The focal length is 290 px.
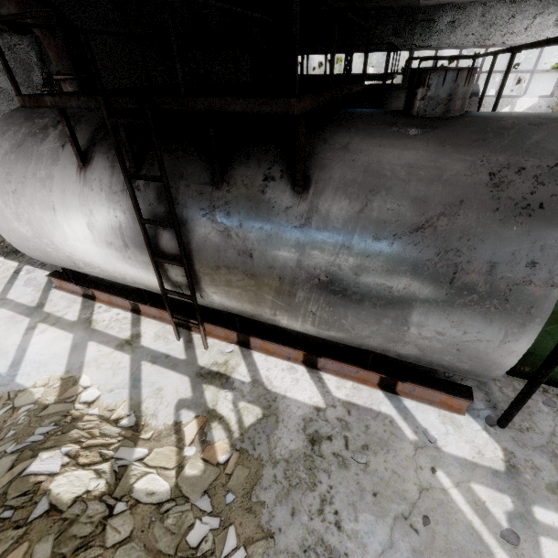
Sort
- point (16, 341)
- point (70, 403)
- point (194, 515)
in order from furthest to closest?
1. point (16, 341)
2. point (70, 403)
3. point (194, 515)

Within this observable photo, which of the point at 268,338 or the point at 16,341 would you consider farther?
the point at 16,341

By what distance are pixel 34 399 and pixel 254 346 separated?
3.54 m

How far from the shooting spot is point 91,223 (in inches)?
183

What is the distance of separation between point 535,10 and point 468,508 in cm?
2317

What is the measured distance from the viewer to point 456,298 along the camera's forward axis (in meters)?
3.01

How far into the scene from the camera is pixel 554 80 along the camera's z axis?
57.7 feet

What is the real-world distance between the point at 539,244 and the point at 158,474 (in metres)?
4.74

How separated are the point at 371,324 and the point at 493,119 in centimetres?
265

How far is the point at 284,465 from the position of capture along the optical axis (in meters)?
3.81

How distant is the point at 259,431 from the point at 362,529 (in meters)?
1.66

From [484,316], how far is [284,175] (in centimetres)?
265

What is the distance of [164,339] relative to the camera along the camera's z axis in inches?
224

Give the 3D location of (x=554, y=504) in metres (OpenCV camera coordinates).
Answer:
(3.25, 2.65, 3.40)

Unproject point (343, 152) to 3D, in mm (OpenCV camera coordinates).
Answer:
(741, -1456, 3379)

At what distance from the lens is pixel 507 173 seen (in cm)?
284

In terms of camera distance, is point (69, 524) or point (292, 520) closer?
point (69, 524)

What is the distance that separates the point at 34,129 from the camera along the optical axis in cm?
511

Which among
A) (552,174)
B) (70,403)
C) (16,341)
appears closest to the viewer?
(552,174)

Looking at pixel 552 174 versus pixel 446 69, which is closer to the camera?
pixel 552 174

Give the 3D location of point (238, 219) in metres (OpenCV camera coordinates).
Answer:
(-0.51, -0.76, 3.70)

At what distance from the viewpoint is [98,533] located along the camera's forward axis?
110 inches

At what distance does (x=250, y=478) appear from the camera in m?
3.68
